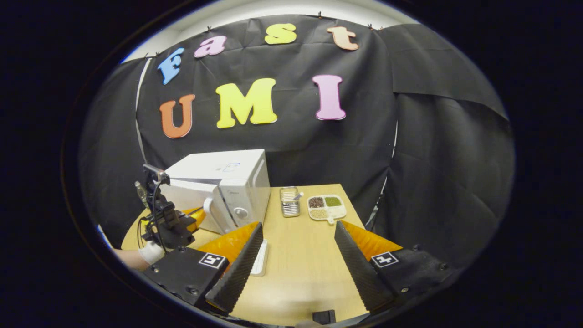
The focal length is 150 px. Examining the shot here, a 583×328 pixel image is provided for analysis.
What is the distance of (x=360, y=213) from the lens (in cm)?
103.6

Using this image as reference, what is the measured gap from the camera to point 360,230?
11.2 cm

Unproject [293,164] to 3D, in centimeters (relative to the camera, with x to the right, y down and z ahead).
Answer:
(-0.1, -2.2, 85.2)

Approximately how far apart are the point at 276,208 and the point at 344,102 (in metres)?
0.714

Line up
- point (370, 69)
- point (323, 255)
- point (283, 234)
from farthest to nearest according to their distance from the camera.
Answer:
point (370, 69)
point (283, 234)
point (323, 255)

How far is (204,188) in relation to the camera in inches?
14.51

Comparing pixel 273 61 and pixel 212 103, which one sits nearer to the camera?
pixel 273 61

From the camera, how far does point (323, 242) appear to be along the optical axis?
43.9 centimetres

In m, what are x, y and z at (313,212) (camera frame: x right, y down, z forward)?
(0.086, 0.214, 0.584)

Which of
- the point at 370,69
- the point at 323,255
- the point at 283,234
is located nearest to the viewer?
the point at 323,255

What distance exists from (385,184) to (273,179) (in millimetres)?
797

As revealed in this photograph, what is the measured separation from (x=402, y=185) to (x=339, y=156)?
471 mm

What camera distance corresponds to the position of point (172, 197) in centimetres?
40.5

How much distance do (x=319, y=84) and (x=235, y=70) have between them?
1.657ft

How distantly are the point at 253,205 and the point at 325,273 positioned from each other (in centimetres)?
33.7

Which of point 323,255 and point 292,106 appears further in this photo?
point 292,106

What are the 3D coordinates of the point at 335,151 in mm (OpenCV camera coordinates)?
(246, -109, 813)

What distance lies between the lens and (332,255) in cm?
38.0

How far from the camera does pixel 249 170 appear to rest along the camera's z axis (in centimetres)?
45.4

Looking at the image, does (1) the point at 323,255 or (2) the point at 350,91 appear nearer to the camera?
(1) the point at 323,255

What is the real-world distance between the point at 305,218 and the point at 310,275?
0.929 ft

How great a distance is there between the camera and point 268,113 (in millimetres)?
752

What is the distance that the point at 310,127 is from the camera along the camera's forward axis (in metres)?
0.762
